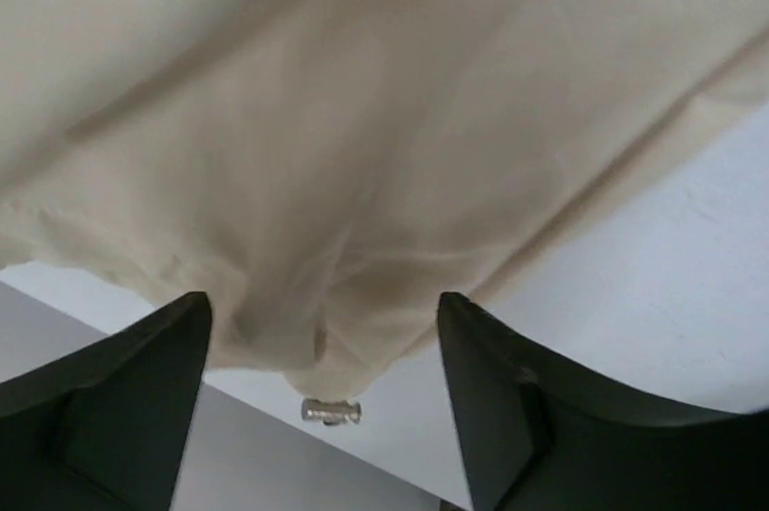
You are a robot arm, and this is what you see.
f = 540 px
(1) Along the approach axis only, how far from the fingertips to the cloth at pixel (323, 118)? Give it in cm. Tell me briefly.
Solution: 3.1 cm.
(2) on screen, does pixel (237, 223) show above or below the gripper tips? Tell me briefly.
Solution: Pixel (237, 223) appears above the gripper tips in the image.
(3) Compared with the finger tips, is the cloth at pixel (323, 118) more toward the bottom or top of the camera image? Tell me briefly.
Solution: The cloth at pixel (323, 118) is closer to the top edge than the finger tips.
